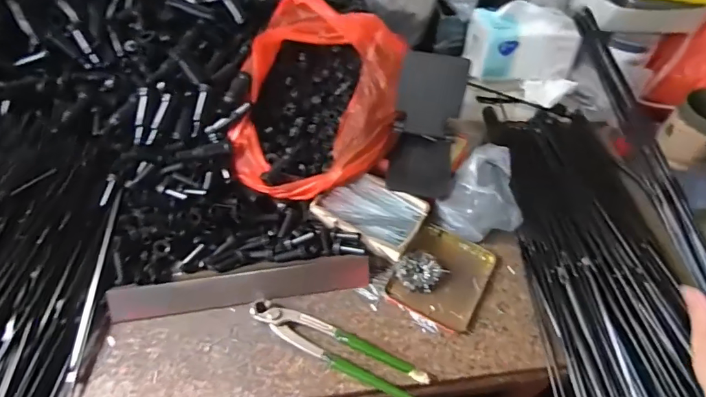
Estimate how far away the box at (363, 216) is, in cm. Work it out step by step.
Edge pixels: (316, 198), (405, 250)
Real size: about 13.0 cm
Apparent size = sqrt((405 - 316)^2 + (250 - 198)^2) = 103 px
Focal length: about 460 px
Distance from the camera = focal length * real size / apparent size = 460 * 13.0 / 103 = 58.1 cm
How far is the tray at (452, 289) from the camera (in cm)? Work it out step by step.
Edge pixels: (401, 257), (484, 294)
Real size: about 10.9 cm
Apparent size = sqrt((484 - 401)^2 + (294 - 257)^2) = 91 px
Distance from the camera = focal length * real size / apparent size = 460 * 10.9 / 91 = 55.1 cm
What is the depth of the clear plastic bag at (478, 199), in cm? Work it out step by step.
Edge pixels: (479, 146), (478, 243)
Real size: about 12.4 cm
Apparent size = sqrt((479 - 478)^2 + (243 - 146)^2) = 97 px
Distance from the camera = focal length * real size / apparent size = 460 * 12.4 / 97 = 58.8 cm
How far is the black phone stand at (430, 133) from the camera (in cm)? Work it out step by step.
Edge pixels: (437, 53), (414, 196)
Real size: about 17.5 cm
Apparent size = sqrt((437 - 414)^2 + (196 - 53)^2) = 145 px
Distance from the camera = focal length * real size / apparent size = 460 * 17.5 / 145 = 55.5 cm
